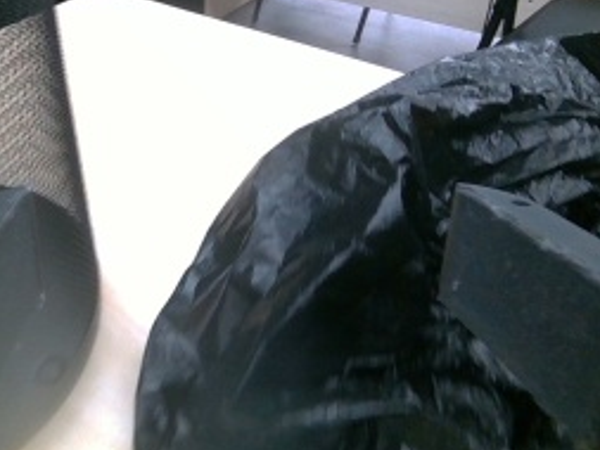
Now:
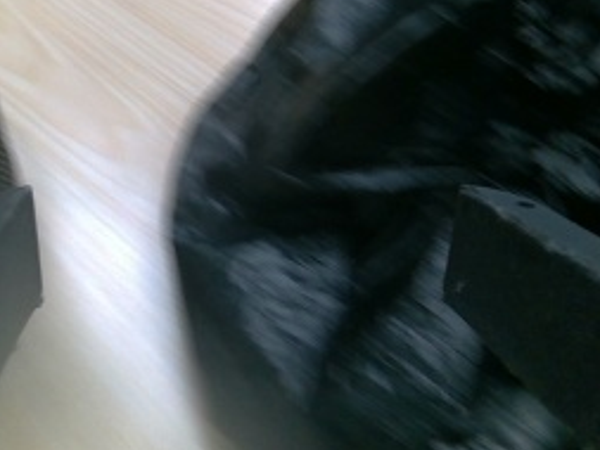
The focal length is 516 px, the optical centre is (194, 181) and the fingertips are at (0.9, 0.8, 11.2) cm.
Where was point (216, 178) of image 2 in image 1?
[173, 395]
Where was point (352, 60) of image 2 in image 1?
[287, 278]
